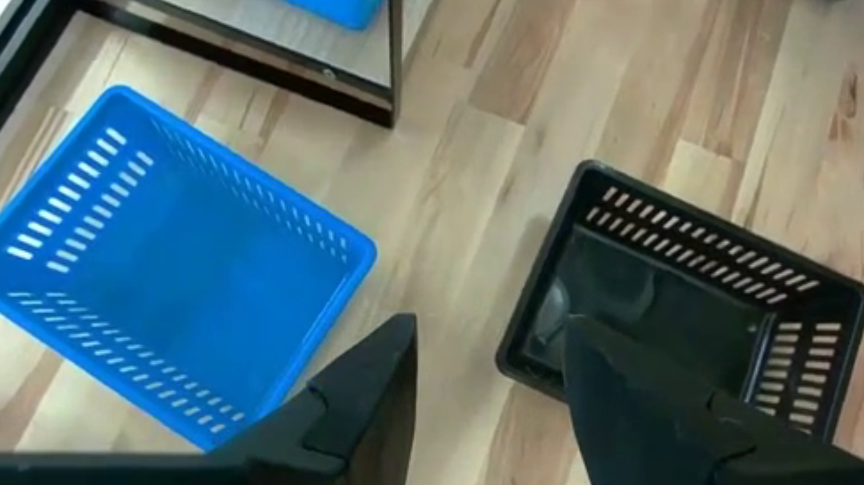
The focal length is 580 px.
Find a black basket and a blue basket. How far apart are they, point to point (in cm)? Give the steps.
Black basket: at (754, 317), depth: about 32.8 cm
Blue basket: at (157, 258), depth: about 31.1 cm
Gap across the image: about 33.5 cm
Depth gap = 32.8 - 31.1 = 1.7 cm
Straight-line distance = sqrt(gap across the image^2 + depth gap^2) = sqrt(33.5^2 + 1.7^2) = 33.5 cm
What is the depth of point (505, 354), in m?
0.260
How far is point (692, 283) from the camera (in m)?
0.330
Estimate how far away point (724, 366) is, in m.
0.322
